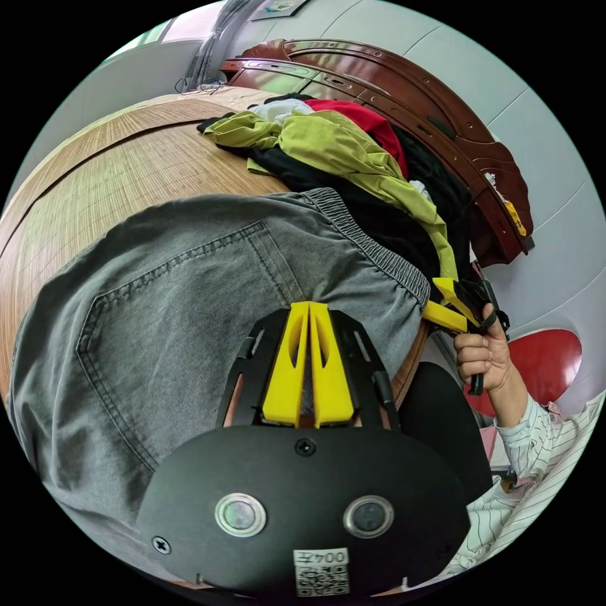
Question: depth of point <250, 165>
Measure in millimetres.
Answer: 276 mm

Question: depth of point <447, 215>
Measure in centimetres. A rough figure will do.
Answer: 32 cm

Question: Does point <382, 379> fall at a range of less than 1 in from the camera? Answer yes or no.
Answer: no

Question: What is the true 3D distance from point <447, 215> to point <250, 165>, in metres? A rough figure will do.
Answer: 0.47 m

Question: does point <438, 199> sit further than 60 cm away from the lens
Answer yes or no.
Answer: no

